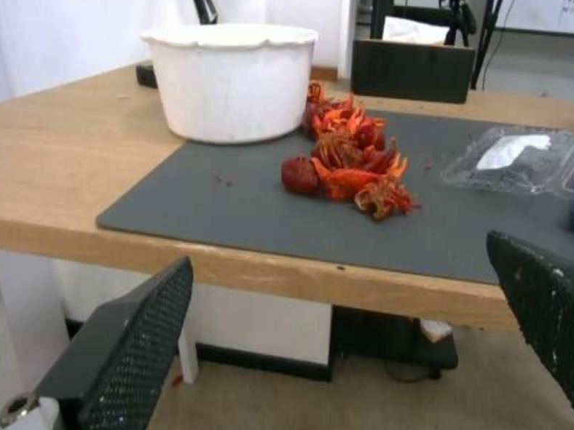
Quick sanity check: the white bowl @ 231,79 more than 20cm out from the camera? yes
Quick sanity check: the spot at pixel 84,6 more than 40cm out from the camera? yes
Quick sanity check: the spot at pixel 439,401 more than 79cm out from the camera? yes
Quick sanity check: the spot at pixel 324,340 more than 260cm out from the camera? no
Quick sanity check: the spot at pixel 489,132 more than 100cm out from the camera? no
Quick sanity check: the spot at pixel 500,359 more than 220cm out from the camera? no
